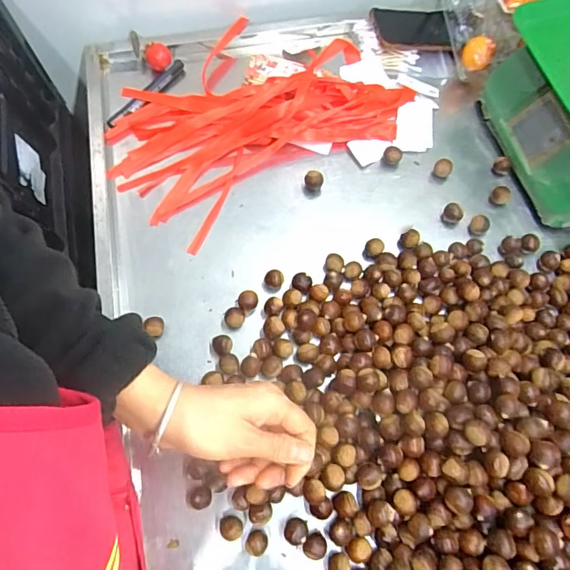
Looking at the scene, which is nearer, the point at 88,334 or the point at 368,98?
the point at 88,334

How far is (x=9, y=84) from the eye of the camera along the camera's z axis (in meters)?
0.555

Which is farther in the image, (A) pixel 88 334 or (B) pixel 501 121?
(B) pixel 501 121

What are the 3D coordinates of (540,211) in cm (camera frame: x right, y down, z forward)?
(31.3, -9.0, 55.3)

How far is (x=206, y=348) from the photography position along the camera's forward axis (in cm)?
50.4

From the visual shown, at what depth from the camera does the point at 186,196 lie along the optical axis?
568mm

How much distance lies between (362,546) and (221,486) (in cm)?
14.3

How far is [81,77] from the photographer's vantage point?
27.24 inches

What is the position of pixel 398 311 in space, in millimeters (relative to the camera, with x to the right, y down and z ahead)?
(123, 29, 486)

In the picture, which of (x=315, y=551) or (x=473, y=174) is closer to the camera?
(x=315, y=551)

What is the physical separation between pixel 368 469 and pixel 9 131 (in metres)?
0.561

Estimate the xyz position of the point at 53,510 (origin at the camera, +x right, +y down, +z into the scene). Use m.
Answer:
(-0.104, 0.101, 0.202)

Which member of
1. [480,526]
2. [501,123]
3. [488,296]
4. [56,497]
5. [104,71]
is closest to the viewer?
[56,497]

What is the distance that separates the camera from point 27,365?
0.213 meters

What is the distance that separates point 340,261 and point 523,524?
308 millimetres

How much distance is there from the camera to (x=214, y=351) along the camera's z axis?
19.83 inches

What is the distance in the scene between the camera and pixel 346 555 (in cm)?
42.5

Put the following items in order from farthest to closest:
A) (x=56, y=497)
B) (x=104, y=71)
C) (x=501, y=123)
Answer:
1. (x=104, y=71)
2. (x=501, y=123)
3. (x=56, y=497)

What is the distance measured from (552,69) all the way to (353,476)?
1.715 ft

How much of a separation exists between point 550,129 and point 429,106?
0.150 meters

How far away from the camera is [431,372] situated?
0.451 metres

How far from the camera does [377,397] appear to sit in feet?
1.477

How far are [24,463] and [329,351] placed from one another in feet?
1.104
